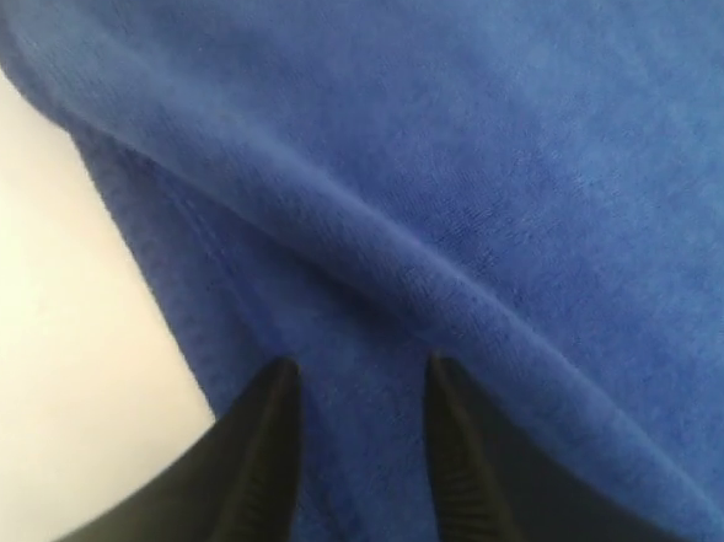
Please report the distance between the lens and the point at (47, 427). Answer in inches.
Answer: 5in.
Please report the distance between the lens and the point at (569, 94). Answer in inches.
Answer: 7in.
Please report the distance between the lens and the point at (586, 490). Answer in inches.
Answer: 3in.
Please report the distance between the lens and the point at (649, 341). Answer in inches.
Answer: 6in.
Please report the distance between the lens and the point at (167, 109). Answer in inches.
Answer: 5in.
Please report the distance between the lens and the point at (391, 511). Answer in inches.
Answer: 5in.
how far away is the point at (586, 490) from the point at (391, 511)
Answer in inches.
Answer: 3in.
